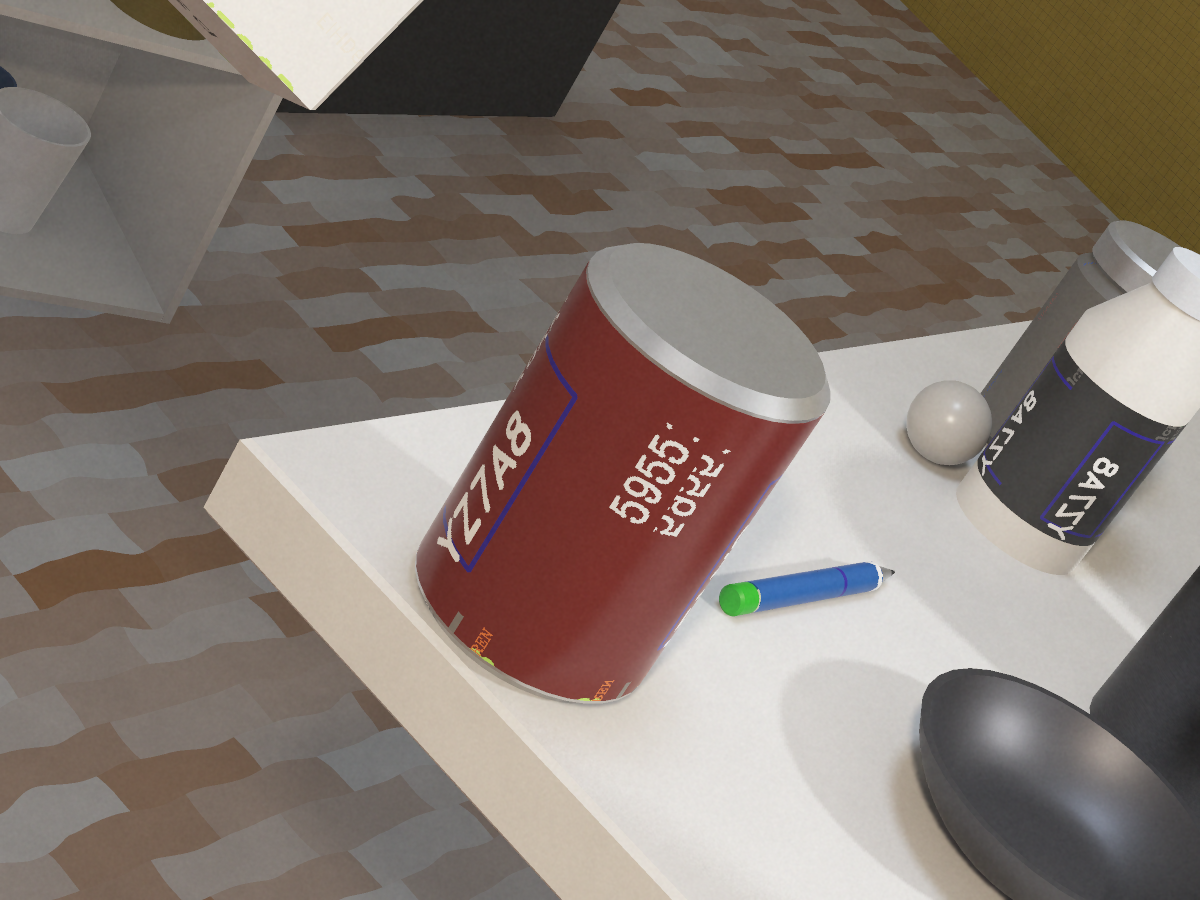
Prompt: Tell me the distance from the viewpoint to the can near (x=619, y=473).
Response: 0.575 metres.

Prompt: Compute the norm of the vector from the ball near (x=949, y=422) to the pen near (x=801, y=588).
Response: 0.164 metres.

Prompt: Is the pen near (x=801, y=588) nearer the camera than the ball near (x=949, y=422), or is it the reverse?
Response: The pen.

Prompt: From where this photo was taken, how far away is the bottle near (x=1092, y=423)?
Response: 0.819 metres.

Prompt: Taking depth into account, what's the distance between the spot at pixel (x=904, y=873) and the bottle near (x=1092, y=423)?
Response: 0.243 metres.

Prompt: Tell me the distance from the camera to the spot at pixel (x=56, y=506).
Response: 1.763 metres.

